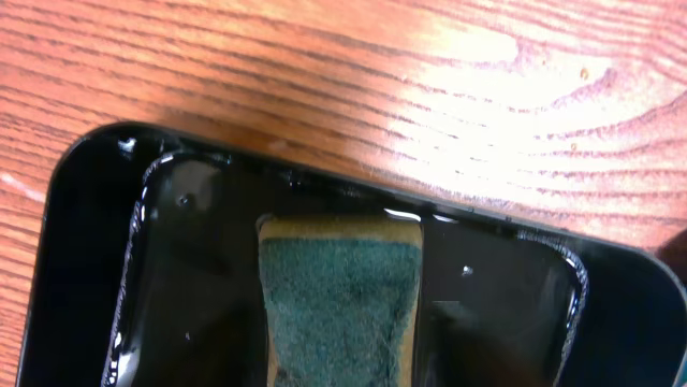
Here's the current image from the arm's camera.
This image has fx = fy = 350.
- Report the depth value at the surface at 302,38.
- roughly 0.136 meters
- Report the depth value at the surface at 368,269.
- roughly 0.096 meters
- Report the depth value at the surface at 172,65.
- roughly 0.139 meters
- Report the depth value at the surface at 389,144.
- roughly 0.138 meters
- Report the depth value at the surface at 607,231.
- roughly 0.138 meters
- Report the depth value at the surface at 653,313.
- roughly 0.102 meters
